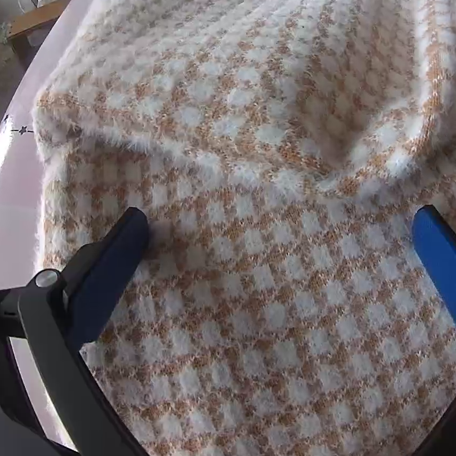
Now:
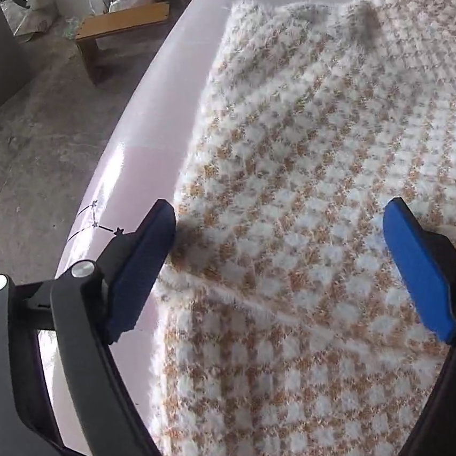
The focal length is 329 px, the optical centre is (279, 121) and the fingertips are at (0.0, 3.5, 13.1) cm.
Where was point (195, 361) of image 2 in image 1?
[67, 210]
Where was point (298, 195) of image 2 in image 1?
[155, 38]
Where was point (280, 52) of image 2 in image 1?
out of view
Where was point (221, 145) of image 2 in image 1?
[96, 21]
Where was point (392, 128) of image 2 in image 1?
[254, 0]
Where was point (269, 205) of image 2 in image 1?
[128, 45]
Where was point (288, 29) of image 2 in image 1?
out of view
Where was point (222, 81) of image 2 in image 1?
out of view
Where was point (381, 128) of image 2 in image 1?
[244, 0]
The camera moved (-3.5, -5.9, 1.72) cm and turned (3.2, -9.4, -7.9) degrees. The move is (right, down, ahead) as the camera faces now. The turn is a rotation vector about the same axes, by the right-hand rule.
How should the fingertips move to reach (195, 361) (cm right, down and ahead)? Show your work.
Match in image 1: (67, 210)
Lens distortion: too large to triangulate
Depth by eye ≈ 9.4 cm
Right of the camera ≈ -3.1 cm
Down from the camera ≈ 8.8 cm
Offset = (right, down, depth) - fingertips = (-3.1, 8.8, 9.4) - (0.0, 3.5, 13.1) = (-3.1, 5.3, -3.7) cm
If I closed now, would that point be between the fingertips? no
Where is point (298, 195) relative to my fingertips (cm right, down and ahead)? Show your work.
Match in image 1: (155, 38)
Lens distortion: significant, but it mostly cancels in the depth
Corrected for the turn = (155, 38) rotated by (-3.2, 9.4, 7.9) degrees = (225, 49)
Disparity in y = 49 - 195 = -146 px
Pixels from centre = 49 - 121 = -72 px
Depth = (focal length × move down - pixels from centre × move ahead) / disparity = (329 × (-5.9) - (-72) × 1.72) / (-146) = (-1941.1 - (-123.84)) / (-146) = -1817.26 / (-146) = 12.4 cm
Right of the camera = (x - centre x) × depth / focal length = (298 - 279) × 12.4 / 329 = 0.7 cm
Down from the camera = (y - centre y) × depth / focal length = (195 - 121) × 12.4 / 329 = 2.8 cm
Offset = (right, down, depth) - fingertips = (0.7, 2.8, 12.4) - (0.0, 3.5, 13.1) = (0.7, -0.7, -0.7) cm
If I closed now, would that point be between the fingertips? yes
